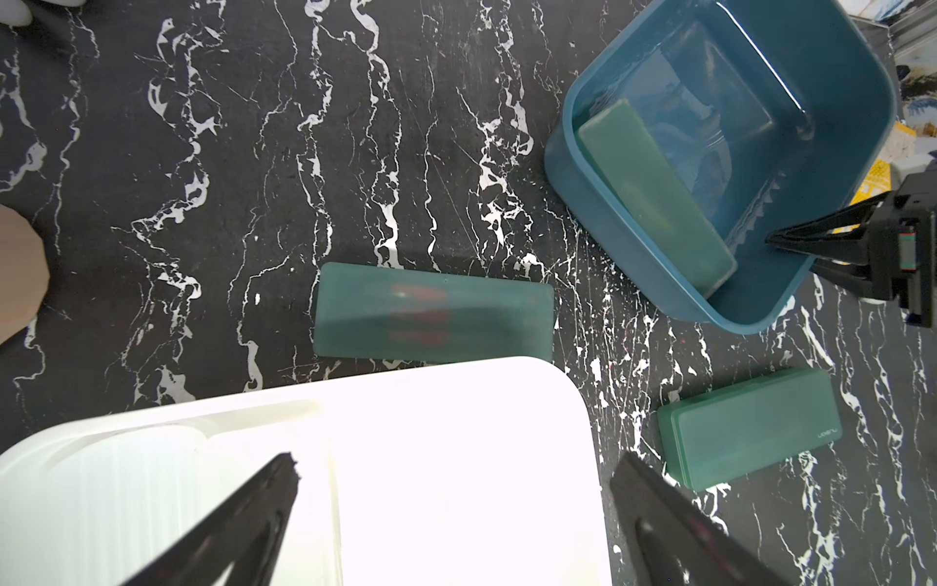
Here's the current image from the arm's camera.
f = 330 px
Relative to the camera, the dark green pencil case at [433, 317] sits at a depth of 0.268 m.
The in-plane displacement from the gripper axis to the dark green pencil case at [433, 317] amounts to 0.021 m left and 0.055 m down.
